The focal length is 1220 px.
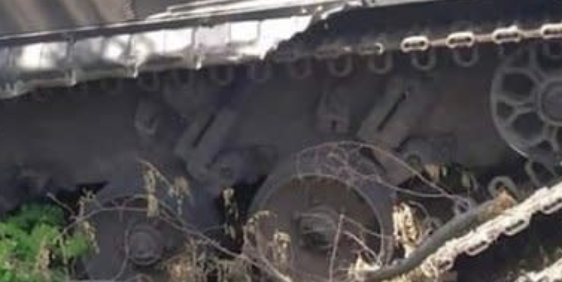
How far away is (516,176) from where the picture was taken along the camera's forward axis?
6780 millimetres

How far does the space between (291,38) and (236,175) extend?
3.60 ft

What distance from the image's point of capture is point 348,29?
6.46 metres

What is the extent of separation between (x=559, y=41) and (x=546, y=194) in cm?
77

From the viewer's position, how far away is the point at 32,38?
678cm

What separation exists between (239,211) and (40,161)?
4.19 feet

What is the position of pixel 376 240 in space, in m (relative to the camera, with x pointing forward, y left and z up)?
(6.91, -0.54, -0.56)

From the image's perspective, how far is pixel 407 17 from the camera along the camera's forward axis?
644 centimetres

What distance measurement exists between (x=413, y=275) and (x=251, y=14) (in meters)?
1.61

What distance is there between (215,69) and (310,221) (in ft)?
3.38

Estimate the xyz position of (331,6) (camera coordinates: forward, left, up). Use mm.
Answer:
(6262, -260, 690)

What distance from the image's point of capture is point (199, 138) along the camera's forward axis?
7082mm

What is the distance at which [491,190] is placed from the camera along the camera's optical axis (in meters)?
6.56

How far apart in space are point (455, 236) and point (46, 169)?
2.65 m

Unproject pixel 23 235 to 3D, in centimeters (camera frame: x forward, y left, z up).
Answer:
(721, 153, -56)

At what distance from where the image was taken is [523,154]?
6.34 metres

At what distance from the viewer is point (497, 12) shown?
20.7 ft

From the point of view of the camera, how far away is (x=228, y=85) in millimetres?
6922
